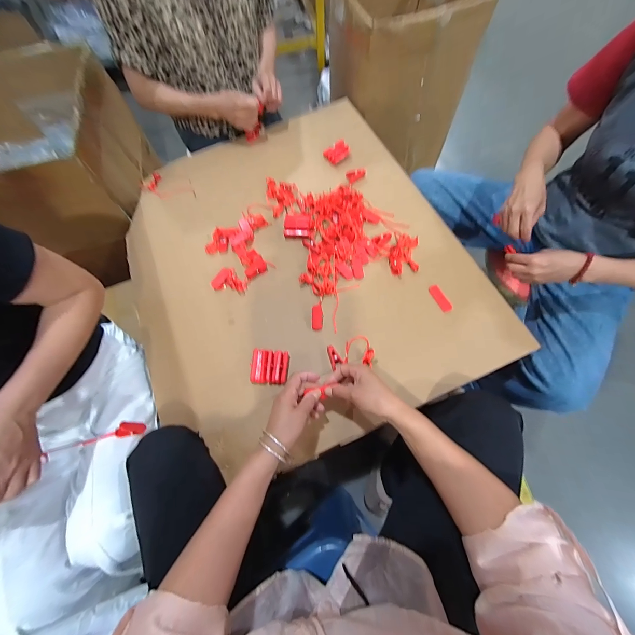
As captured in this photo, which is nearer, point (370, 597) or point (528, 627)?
point (528, 627)

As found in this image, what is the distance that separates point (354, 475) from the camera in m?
0.832

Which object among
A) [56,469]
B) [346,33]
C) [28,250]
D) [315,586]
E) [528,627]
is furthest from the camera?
[346,33]

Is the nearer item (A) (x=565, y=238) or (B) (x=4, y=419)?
(B) (x=4, y=419)

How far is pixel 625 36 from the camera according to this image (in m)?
0.464

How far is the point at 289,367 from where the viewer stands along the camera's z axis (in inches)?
21.98

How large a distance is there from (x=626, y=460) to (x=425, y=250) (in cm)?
112.3

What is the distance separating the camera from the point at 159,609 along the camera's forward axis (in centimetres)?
29.5

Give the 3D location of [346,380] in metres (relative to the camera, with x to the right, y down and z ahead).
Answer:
(0.050, 0.106, 0.497)

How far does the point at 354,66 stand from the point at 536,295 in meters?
0.776

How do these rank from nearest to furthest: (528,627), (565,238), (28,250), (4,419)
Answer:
(528,627)
(4,419)
(28,250)
(565,238)

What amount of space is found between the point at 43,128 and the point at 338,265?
4.122 feet

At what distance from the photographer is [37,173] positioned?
0.713 metres

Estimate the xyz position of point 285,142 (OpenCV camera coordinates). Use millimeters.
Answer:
(-89, -483, 810)

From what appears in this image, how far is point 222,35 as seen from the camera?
2.305ft

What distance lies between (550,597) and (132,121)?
155.0 centimetres

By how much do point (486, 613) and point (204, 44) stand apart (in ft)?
3.665

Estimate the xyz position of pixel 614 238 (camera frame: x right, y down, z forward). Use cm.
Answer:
(59.4, -15.8, 58.6)

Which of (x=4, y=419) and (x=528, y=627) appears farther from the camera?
(x=4, y=419)

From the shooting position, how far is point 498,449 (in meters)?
0.430

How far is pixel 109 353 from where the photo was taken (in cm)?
63.6

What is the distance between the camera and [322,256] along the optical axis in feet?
2.103

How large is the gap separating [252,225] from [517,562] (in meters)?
0.700
